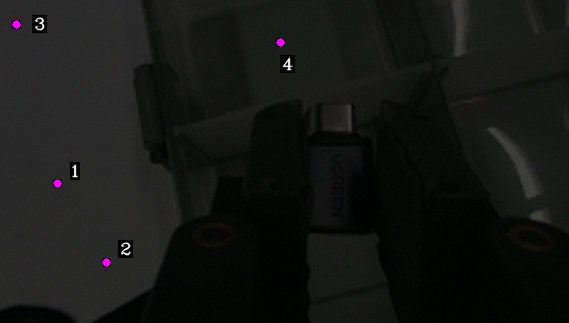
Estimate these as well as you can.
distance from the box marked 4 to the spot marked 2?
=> around 8.6 cm
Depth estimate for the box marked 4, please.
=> around 17.6 cm
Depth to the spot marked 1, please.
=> around 17.5 cm
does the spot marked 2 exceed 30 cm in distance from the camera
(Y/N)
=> N
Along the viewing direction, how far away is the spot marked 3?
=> around 18.5 cm
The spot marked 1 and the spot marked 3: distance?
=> around 5.8 cm
